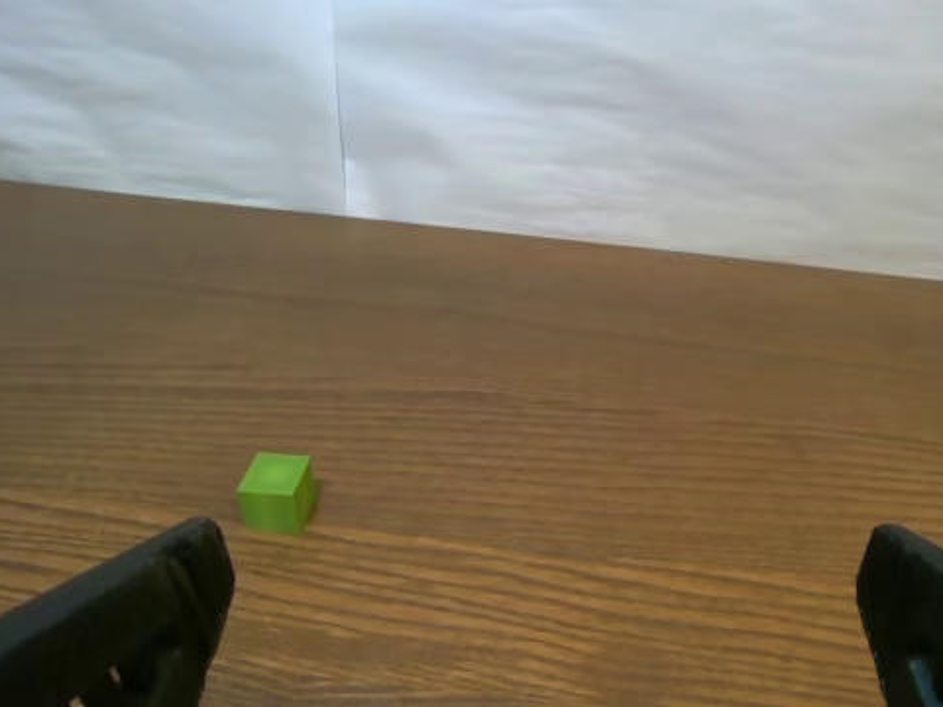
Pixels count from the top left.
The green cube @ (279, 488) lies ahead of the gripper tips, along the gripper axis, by 16.1 centimeters.
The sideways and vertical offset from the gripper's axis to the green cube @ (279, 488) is 12.6 centimeters left and 12.2 centimeters down.
